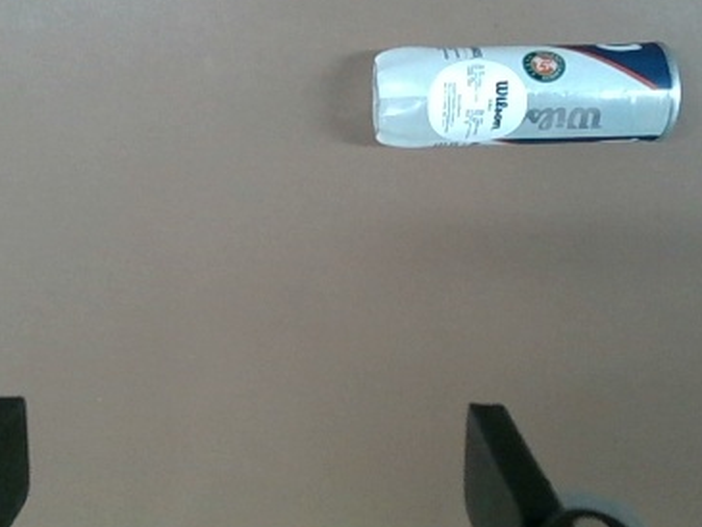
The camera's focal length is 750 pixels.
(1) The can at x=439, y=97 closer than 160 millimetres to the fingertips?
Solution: no
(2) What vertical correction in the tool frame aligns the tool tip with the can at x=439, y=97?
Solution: up 77 millimetres
